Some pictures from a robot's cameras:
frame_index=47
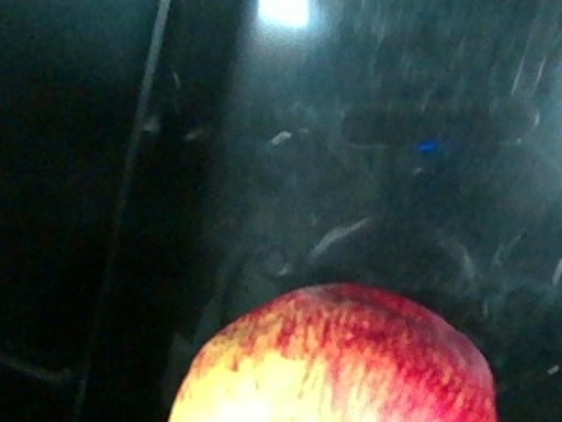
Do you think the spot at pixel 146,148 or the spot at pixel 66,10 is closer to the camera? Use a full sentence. Of the spot at pixel 146,148 and the spot at pixel 66,10, nearest the camera position is the spot at pixel 66,10.
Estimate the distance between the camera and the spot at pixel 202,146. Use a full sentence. Looking through the camera, the spot at pixel 202,146 is about 21.0 centimetres away.
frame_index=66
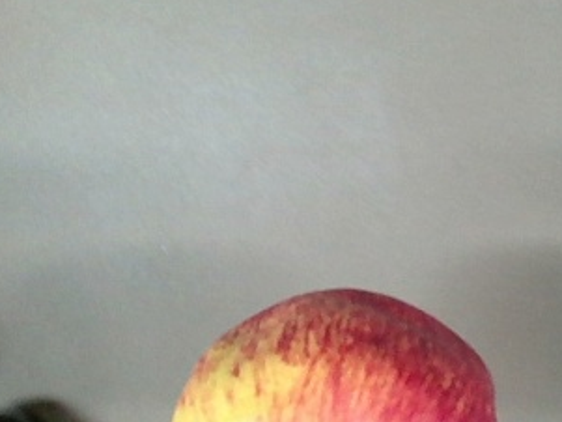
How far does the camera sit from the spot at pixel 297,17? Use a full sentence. The estimated depth of the spot at pixel 297,17 from the camera is 31.3 centimetres.
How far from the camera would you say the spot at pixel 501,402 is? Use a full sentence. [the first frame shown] The estimated depth of the spot at pixel 501,402 from the camera is 19.8 centimetres.
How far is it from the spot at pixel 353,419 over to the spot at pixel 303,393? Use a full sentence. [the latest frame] Going straight from the spot at pixel 353,419 to the spot at pixel 303,393 covers 0.9 centimetres.
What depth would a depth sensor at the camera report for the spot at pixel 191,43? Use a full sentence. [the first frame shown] The estimated depth of the spot at pixel 191,43 from the camera is 20.6 centimetres.
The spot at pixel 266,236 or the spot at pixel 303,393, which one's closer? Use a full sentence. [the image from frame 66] Looking at the spot at pixel 303,393 and the spot at pixel 266,236, the camera sits closer to the spot at pixel 303,393.
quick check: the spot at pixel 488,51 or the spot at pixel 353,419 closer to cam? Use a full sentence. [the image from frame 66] Looking at the spot at pixel 488,51 and the spot at pixel 353,419, what sits nearer the lens is the spot at pixel 353,419.
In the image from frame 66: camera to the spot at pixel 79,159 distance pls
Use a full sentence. The distance from the camera to the spot at pixel 79,159 is 34.5 centimetres.
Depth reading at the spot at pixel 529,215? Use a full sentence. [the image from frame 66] The z-distance from the camera to the spot at pixel 529,215 is 29.3 centimetres.
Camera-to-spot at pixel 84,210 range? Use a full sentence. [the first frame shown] The camera's distance to the spot at pixel 84,210 comes out to 19.5 centimetres.
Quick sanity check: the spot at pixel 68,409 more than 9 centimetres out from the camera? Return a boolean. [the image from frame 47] True
